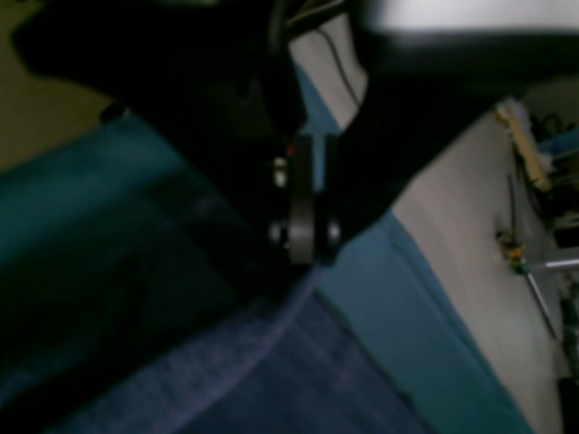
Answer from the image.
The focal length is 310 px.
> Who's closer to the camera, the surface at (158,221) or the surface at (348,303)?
The surface at (158,221).
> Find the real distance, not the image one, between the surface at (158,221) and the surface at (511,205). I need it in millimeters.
767 mm.
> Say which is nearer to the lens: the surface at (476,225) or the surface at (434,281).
The surface at (434,281).
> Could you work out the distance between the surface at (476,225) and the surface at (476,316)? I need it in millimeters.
167 mm.
